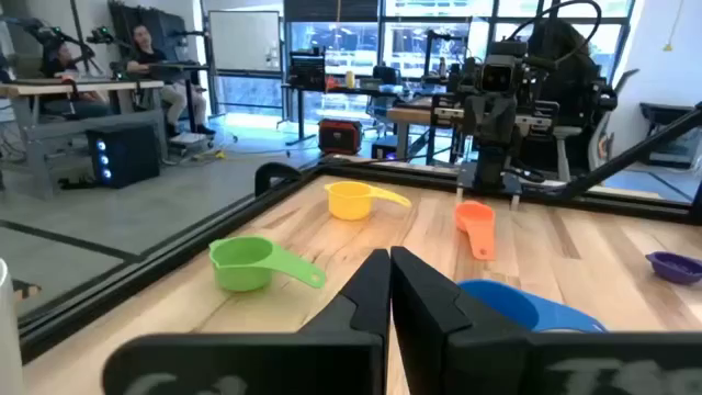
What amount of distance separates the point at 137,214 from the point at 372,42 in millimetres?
3290

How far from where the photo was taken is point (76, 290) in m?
1.816

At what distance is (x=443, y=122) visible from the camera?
0.593m

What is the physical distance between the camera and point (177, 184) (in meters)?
3.463

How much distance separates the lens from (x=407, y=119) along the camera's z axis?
6.740 feet

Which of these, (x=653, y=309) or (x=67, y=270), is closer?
(x=653, y=309)

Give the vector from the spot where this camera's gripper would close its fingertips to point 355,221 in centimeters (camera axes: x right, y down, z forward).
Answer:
(-0.8, 1.4, 48.7)

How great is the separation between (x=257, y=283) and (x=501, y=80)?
1.465 ft

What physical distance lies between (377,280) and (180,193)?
3.537 m

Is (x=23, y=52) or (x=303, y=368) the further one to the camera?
(x=23, y=52)

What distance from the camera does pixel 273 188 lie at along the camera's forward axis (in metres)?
0.699

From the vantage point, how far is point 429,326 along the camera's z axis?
0.066m

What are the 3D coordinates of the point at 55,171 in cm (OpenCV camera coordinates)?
(-278.0, -27.6, 326.4)

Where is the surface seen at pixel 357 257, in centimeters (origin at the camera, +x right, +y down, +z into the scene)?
(0.3, 7.6, 48.6)

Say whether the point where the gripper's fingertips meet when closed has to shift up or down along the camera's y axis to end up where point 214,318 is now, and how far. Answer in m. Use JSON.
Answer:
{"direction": "down", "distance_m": 0.100}

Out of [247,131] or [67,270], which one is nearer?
[67,270]

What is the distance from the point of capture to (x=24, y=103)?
9.498 ft

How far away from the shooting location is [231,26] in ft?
16.370

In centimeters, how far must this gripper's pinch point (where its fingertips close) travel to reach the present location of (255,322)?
29.1

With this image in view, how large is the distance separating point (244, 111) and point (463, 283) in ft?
18.077

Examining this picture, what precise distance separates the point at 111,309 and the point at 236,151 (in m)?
4.500

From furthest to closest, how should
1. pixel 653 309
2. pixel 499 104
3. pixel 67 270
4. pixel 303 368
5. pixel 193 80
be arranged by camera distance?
pixel 193 80 → pixel 67 270 → pixel 499 104 → pixel 653 309 → pixel 303 368

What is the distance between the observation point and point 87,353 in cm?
31.1

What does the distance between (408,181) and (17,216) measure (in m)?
3.260

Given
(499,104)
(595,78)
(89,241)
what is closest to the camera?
(499,104)

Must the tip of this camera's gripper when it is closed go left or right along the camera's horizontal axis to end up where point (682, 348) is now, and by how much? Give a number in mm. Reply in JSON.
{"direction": "right", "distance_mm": 22}

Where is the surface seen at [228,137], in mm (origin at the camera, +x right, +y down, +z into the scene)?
(-1830, -927, 5158)
